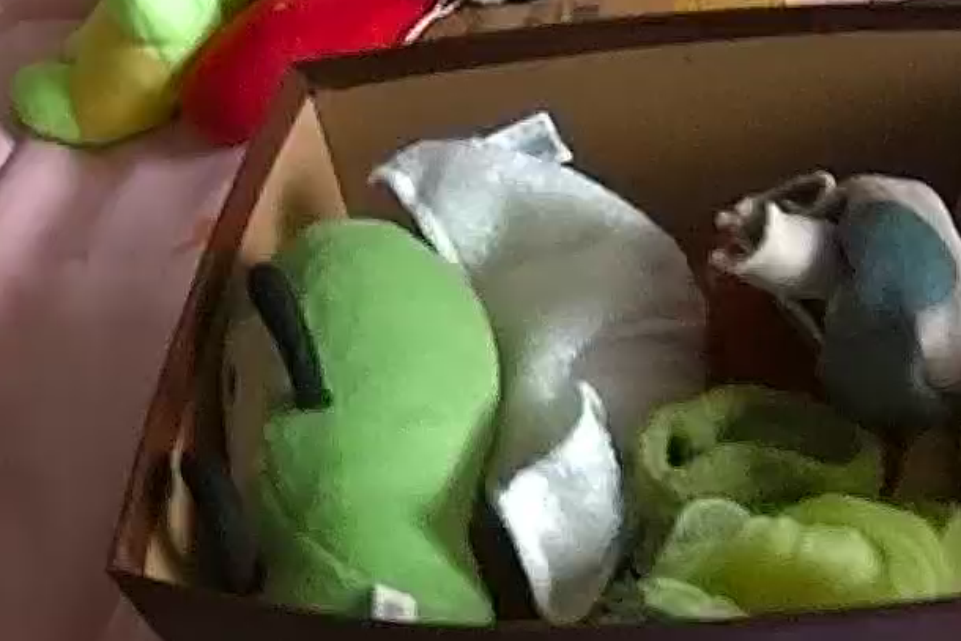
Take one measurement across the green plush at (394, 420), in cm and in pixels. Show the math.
Physical span ~ 6.8 cm
Opposite edges: (225, 415), (493, 424)
Span in the image = sqrt((493 - 225)**2 + (424 - 415)**2) = 268 px
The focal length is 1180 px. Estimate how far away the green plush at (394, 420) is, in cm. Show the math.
Depth = focal length * physical span / span in the image = 1180 * 6.8 / 268 = 29.9 cm
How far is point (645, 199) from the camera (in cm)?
40.5
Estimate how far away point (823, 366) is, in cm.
30.1
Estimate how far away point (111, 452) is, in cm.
43.1
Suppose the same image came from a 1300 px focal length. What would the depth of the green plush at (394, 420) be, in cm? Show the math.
Depth = focal length * physical span / span in the image = 1300 * 6.8 / 268 = 33.0 cm
